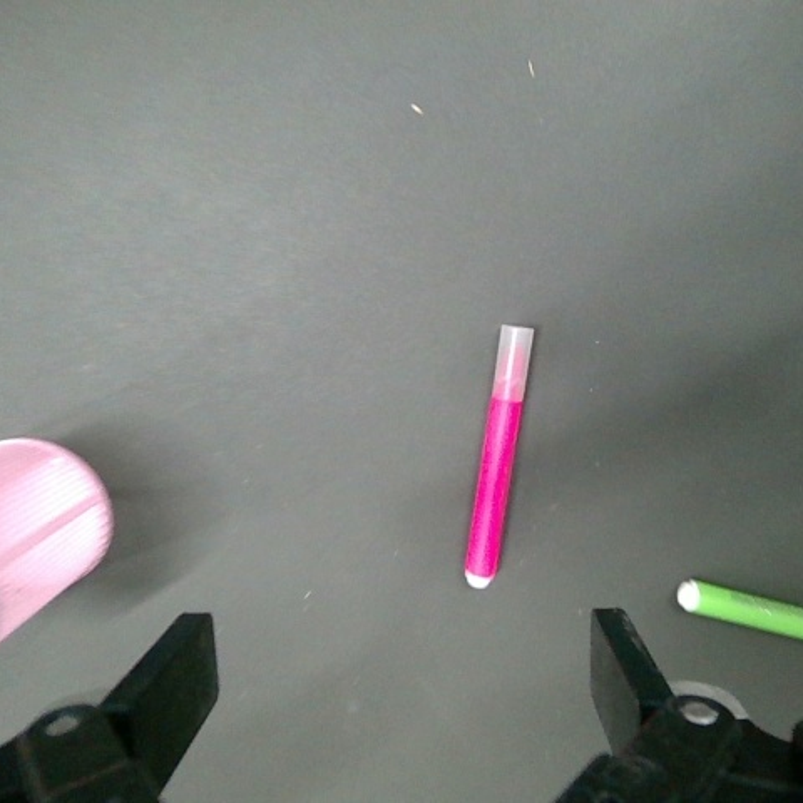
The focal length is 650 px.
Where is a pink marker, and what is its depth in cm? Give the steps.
Position in the image: (514, 350)
Opposite edges: (478, 588), (517, 327)
Apparent size = √((517 − 478)² + (588 − 327)²) = 264 px
True size ≈ 13.4 cm
Depth = focal length × true size / apparent size = 650 × 13.4 / 264 = 33.0 cm
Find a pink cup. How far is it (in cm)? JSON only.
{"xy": [9, 522], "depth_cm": 26.5}
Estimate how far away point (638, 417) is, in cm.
32.6
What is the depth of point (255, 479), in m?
0.330
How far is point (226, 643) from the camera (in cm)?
34.8
